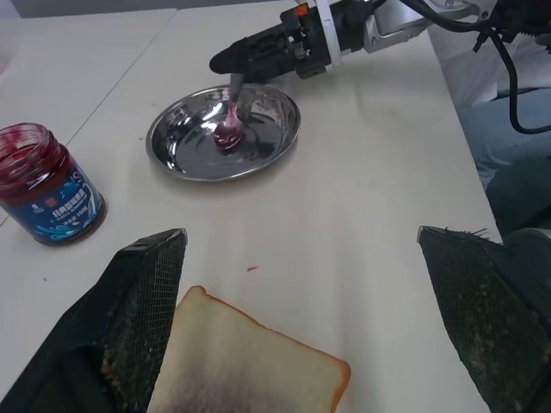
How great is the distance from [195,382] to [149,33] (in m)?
0.535

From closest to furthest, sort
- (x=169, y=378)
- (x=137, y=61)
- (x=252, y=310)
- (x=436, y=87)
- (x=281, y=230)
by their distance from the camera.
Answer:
1. (x=169, y=378)
2. (x=252, y=310)
3. (x=281, y=230)
4. (x=436, y=87)
5. (x=137, y=61)

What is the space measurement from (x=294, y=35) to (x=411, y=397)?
11.43 inches

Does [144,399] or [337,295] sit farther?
[337,295]

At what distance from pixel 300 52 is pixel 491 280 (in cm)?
29.3

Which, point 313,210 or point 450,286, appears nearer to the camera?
point 450,286

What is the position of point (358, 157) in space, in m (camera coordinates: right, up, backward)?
(0.071, 0.045, -0.291)

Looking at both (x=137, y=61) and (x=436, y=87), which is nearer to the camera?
(x=436, y=87)

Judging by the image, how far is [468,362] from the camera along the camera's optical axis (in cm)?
7.6

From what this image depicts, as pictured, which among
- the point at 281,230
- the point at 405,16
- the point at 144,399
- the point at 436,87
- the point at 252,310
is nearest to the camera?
the point at 144,399

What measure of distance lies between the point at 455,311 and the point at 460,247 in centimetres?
1.6

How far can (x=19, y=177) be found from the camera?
0.697 ft

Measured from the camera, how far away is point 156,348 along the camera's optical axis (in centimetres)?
7.5

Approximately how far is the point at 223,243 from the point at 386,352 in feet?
0.416

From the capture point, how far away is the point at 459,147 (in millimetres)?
286

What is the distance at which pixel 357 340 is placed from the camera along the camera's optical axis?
189mm

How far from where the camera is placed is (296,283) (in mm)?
217

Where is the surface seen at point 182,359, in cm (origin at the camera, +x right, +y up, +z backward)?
(-5.1, -8.2, -18.4)

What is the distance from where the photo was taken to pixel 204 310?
20.1cm

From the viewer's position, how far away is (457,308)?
82mm

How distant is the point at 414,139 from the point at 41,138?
0.289 meters

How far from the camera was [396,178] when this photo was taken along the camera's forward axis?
0.269m

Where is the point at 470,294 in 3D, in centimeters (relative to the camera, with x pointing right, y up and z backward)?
(4.4, -1.9, -7.6)
